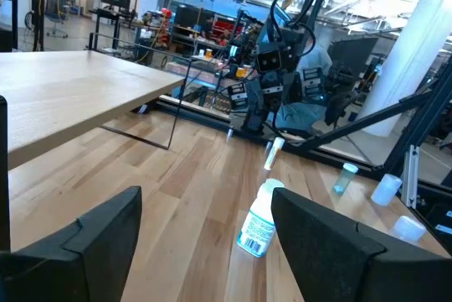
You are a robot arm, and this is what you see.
Someone who gets it wrong says the white bottle at [257, 231] is on which side of the gripper in the camera view, right or left?
1: right 2: left
2
Suppose a robot drags the white cap at [409, 229] a little to the left. Relative to the image, is that away from the centre or toward the centre?
1: toward the centre 2: away from the centre
1
If the white cap at [409, 229] is the target, which direction of camera turn would worsen the aim, right or left?
1: left 2: right
1
